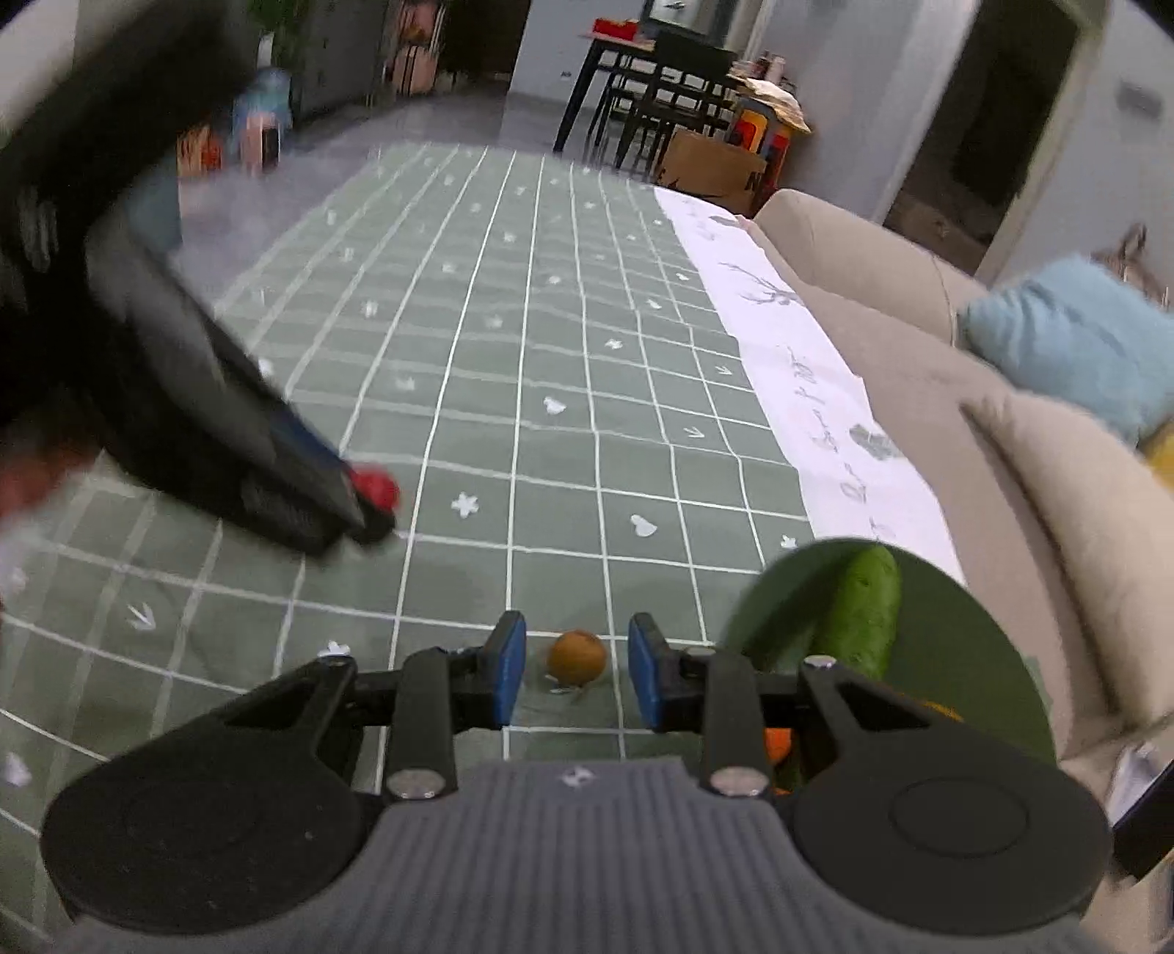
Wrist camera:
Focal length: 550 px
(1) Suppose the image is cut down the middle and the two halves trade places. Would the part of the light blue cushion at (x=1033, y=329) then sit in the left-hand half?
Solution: Yes
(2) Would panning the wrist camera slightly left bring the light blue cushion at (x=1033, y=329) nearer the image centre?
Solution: No
